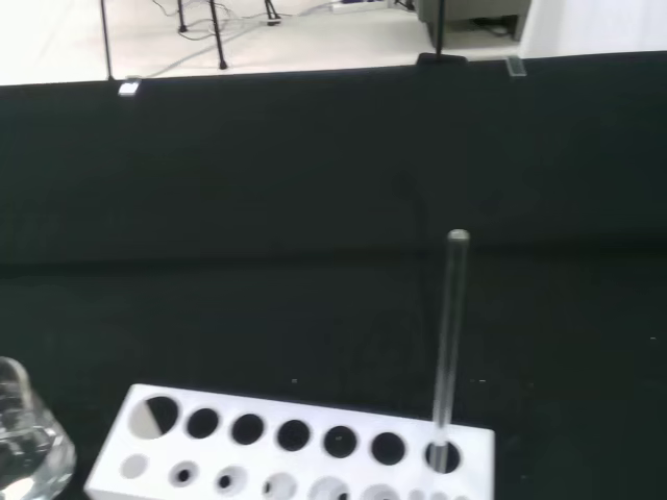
Would you say the spot at pixel [418, 369] sits under 40 cm away from the camera? True or false? Answer: False
Would you say the spot at pixel [397, 415] sits under 90 cm away from the camera? True or false? Answer: True
Would you say the spot at pixel [458, 224] sits under 32 cm away from the camera? True or false? Answer: False
Would you say the spot at pixel [121, 351] sits under 80 cm away from the camera? True or false? Answer: True
Would you say the spot at pixel [242, 380] sits under 70 cm away from the camera? True or false? Answer: True
Would you say the spot at pixel [449, 140] sits under 100 cm away from the camera? True or false? Answer: True
